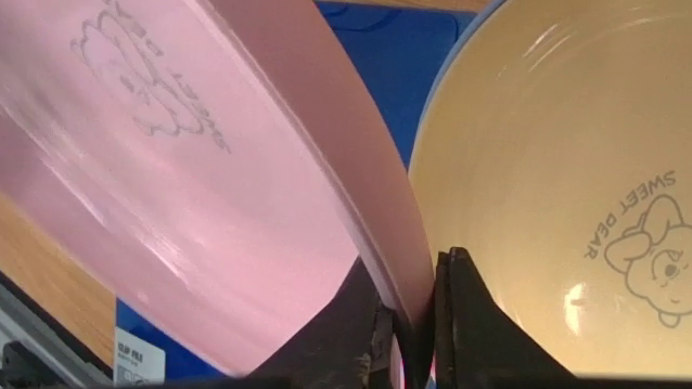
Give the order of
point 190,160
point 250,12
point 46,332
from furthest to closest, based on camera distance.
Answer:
1. point 46,332
2. point 190,160
3. point 250,12

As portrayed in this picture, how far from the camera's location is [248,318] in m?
0.19

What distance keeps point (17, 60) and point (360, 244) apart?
0.13 metres

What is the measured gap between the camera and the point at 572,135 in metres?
0.24

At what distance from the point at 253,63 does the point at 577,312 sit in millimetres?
203

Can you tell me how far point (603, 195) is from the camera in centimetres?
23.8

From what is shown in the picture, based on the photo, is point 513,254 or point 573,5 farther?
point 513,254

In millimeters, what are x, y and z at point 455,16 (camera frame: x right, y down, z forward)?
(48, -77, 298)

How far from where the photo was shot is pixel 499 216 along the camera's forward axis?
0.27 meters

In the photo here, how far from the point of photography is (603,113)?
23.1cm

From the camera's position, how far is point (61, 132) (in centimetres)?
19.7

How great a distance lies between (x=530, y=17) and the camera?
23.3 centimetres

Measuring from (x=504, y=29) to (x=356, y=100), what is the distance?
0.16 meters

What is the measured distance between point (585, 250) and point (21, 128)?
0.19m

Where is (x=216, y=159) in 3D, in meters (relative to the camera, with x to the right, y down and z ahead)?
(-0.028, -0.008, 0.159)

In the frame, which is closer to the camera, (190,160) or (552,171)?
(190,160)

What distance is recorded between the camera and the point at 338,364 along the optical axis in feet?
0.28

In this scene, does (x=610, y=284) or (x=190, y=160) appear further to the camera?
(x=610, y=284)

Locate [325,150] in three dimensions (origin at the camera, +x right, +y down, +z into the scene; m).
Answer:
(-0.002, -0.006, 0.088)

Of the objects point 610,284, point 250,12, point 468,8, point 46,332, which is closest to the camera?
point 250,12

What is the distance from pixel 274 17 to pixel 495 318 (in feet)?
0.17

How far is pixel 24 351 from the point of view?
0.61 meters

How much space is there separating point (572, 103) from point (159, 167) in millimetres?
140
